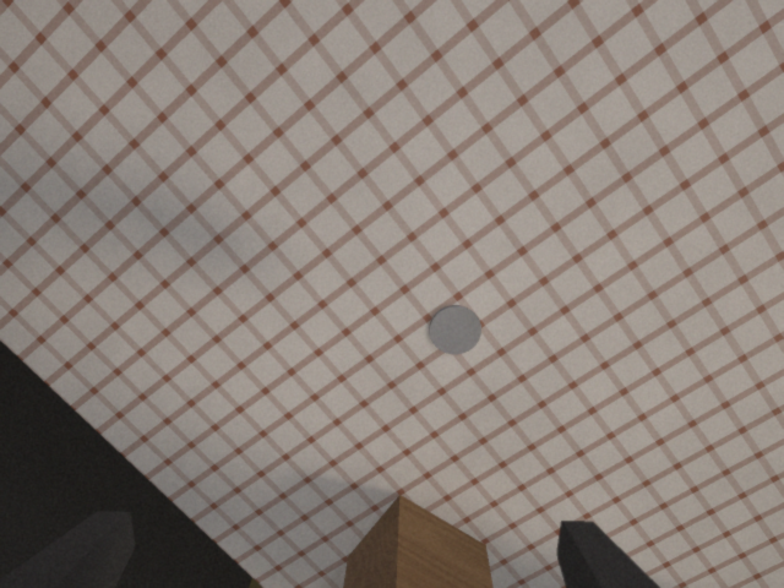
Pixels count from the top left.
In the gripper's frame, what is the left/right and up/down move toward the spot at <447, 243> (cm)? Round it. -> 3 cm right and 4 cm up
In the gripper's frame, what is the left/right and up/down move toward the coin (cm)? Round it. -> 4 cm right and 1 cm up
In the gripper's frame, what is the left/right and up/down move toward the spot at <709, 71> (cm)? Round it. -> 13 cm right and 11 cm up
